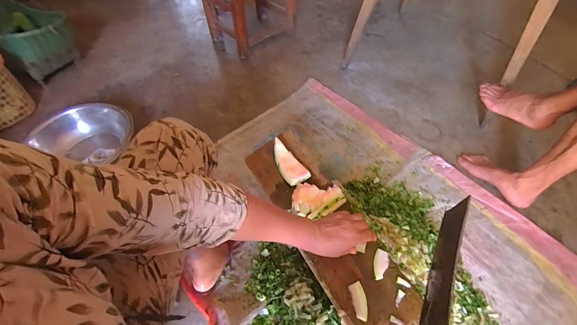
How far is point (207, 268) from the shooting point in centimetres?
64.9

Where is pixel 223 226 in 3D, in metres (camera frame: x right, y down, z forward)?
(-0.088, 0.086, 0.366)

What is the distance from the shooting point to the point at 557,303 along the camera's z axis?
0.702 metres

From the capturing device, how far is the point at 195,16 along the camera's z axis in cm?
161.4

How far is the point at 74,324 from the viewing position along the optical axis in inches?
8.17

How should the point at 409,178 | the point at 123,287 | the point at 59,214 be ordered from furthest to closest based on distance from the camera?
the point at 409,178, the point at 123,287, the point at 59,214

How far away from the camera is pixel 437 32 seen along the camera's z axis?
1.466m

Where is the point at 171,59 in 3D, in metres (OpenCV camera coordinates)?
(-0.594, -0.519, 1.372)

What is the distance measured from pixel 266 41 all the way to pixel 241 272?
3.813ft

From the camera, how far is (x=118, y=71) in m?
1.322

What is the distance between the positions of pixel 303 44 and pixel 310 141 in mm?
668

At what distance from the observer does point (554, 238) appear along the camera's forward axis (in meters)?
0.804

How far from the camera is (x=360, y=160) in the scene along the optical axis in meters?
0.968

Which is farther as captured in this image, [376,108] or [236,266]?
[376,108]

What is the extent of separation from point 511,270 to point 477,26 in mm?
1505

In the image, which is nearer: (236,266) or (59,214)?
(59,214)

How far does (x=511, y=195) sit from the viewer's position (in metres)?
0.869

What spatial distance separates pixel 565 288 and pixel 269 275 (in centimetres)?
79.1

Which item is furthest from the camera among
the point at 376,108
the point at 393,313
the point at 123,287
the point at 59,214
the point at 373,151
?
the point at 376,108

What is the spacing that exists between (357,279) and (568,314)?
610 mm

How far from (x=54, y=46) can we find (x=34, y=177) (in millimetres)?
1355

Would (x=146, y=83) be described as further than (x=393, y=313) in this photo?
Yes

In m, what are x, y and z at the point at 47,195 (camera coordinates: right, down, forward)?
(-0.188, 0.026, 0.211)
